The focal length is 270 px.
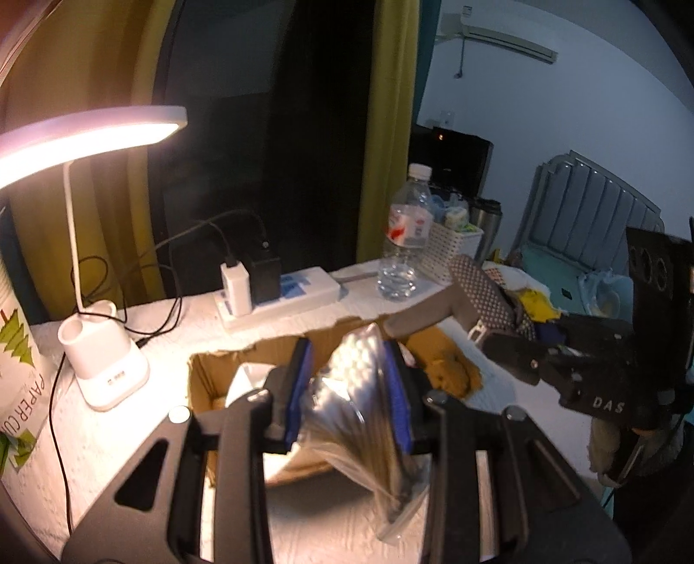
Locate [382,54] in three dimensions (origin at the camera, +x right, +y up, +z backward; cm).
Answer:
(13.4, 79.9, -68.4)

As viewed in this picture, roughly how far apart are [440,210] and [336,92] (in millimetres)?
640

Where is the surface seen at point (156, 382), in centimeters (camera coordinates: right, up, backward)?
(-21.8, -11.8, -23.4)

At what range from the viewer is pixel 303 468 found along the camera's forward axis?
0.149 metres

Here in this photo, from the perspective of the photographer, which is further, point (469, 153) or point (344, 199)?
point (469, 153)

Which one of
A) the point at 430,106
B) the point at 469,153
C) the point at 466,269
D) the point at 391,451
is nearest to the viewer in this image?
the point at 391,451

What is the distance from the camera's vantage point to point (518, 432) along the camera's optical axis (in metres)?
0.059

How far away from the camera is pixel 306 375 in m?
0.098

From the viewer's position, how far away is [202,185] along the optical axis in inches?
24.21

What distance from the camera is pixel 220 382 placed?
232 mm

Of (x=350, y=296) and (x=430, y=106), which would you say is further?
(x=430, y=106)

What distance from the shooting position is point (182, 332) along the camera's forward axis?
310 mm

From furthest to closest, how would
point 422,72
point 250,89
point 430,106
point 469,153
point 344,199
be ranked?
point 430,106 → point 469,153 → point 422,72 → point 344,199 → point 250,89

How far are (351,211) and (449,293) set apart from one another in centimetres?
92.9

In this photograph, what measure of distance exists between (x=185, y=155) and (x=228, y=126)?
14.5 cm

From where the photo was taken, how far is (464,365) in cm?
25.2

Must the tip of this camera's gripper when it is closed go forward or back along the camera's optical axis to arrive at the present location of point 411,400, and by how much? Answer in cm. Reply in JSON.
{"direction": "back", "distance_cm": 5.3}

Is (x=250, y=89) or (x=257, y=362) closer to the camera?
(x=257, y=362)

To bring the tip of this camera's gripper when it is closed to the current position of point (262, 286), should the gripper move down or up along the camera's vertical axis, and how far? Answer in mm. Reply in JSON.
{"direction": "up", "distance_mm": 26}

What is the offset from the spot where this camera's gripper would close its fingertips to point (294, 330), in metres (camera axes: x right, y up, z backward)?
(-0.068, -0.034, -0.223)

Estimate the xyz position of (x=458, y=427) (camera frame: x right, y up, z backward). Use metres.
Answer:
(0.033, -0.043, -0.063)

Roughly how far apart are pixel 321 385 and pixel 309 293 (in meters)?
0.299

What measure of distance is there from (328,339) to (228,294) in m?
0.147

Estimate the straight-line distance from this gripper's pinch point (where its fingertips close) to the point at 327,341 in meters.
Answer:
0.146

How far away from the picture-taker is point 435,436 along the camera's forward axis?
0.066 metres

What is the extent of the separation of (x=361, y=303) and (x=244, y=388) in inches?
10.40

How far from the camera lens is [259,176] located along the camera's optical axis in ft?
2.404
